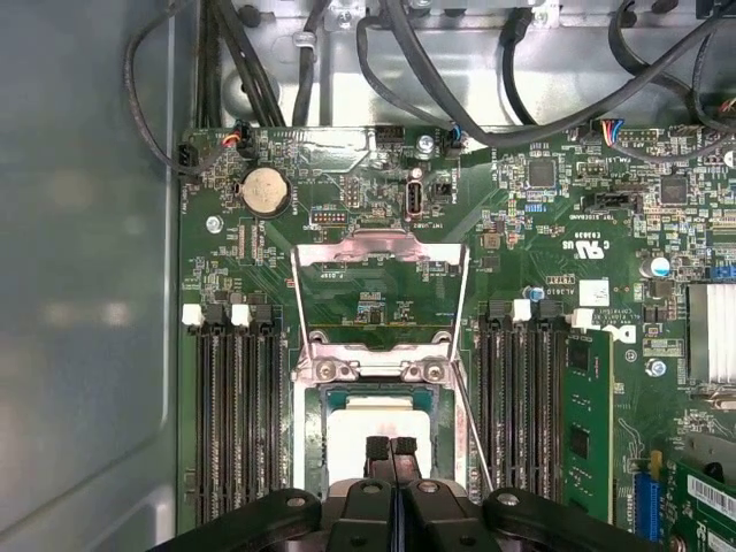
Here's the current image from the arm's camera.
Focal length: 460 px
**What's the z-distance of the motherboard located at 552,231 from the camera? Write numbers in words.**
Twenty centimetres

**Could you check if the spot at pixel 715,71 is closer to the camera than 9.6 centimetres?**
No

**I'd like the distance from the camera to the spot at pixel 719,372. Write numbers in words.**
Eighteen centimetres

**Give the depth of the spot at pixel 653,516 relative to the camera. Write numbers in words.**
Nineteen centimetres

